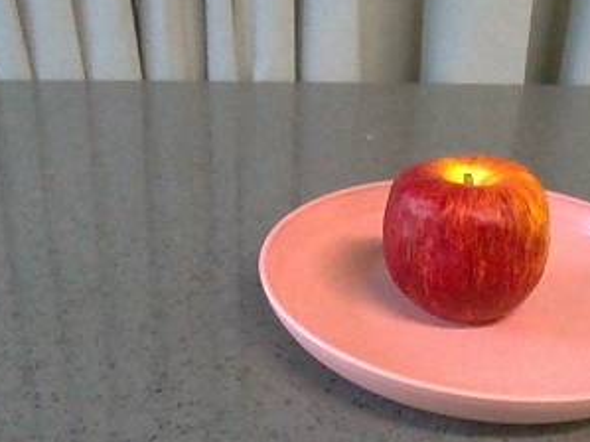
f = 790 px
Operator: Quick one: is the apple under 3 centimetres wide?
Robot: No
